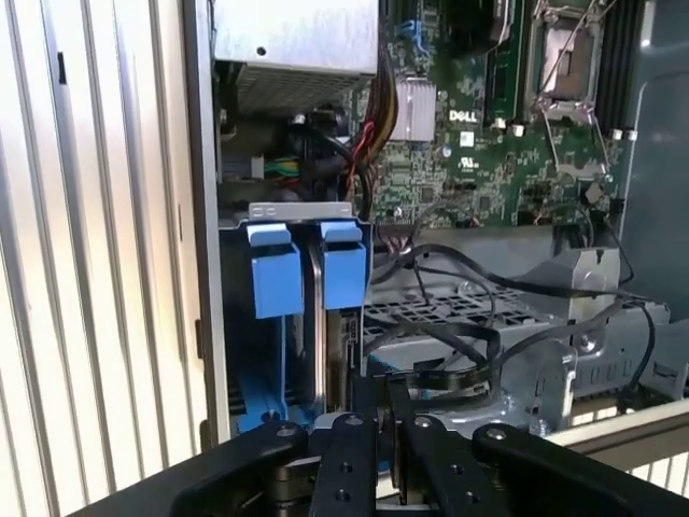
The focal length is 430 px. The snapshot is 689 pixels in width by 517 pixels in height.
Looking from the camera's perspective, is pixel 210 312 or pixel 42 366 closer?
pixel 210 312

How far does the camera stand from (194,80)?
0.14 m

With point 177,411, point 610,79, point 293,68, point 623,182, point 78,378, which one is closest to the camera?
point 293,68

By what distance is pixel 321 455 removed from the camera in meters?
0.10

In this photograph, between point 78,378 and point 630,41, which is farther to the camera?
point 630,41

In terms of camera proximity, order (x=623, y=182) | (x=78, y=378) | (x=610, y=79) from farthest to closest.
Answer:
(x=623, y=182), (x=610, y=79), (x=78, y=378)

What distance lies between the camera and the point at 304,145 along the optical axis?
27.5cm

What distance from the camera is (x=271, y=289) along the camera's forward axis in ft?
0.58

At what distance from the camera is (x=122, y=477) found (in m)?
0.33

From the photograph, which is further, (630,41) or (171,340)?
(630,41)

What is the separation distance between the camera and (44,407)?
29.7 centimetres

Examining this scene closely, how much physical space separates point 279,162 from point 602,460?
26.2 centimetres

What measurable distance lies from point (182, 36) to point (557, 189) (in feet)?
1.10

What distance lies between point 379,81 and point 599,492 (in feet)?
0.73

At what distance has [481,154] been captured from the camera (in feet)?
1.16

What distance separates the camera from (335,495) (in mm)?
80

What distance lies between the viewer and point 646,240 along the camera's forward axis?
408mm

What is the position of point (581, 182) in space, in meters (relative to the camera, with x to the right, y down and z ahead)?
(0.225, -0.077, 0.399)

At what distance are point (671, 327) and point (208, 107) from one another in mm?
374

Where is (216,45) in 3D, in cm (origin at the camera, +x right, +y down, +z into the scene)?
(-4.3, -7.5, 14.4)

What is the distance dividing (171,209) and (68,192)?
66 mm

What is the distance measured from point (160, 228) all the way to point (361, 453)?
10.40 inches

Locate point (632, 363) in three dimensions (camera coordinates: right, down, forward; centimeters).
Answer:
(24.1, 8.3, 35.1)
